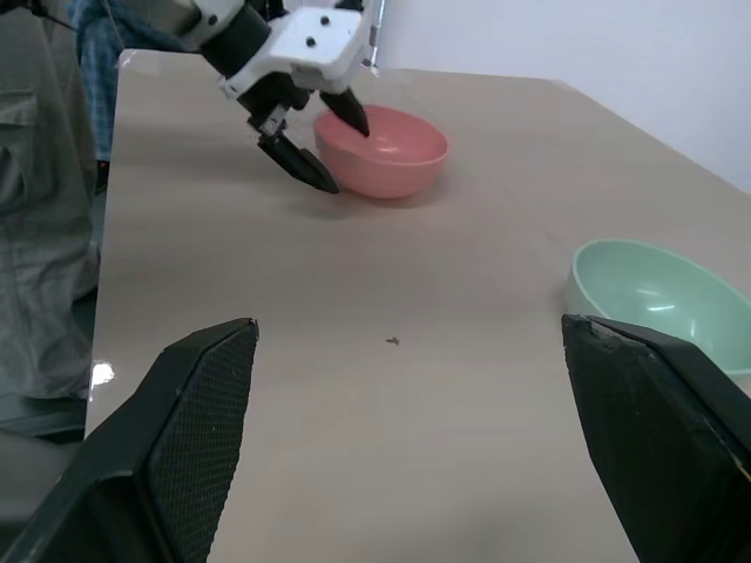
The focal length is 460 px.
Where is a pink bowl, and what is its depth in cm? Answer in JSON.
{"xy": [393, 146], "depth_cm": 49.2}
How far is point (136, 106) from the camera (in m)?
0.50
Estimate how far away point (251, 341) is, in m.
0.10
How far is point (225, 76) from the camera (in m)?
0.33
